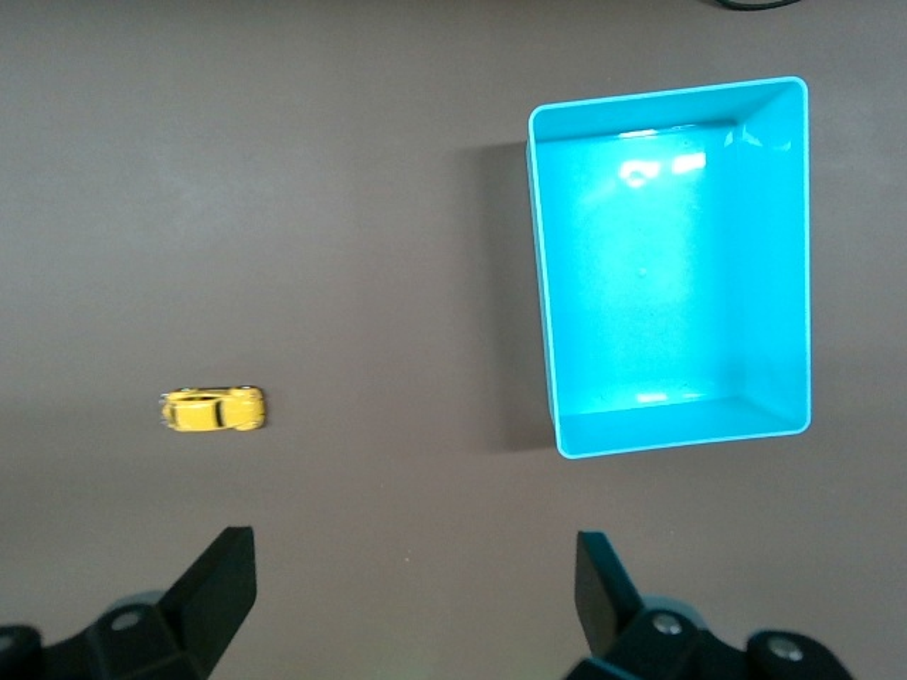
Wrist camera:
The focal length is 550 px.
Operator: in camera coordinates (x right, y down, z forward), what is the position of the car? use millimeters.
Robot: -266, 74, 593
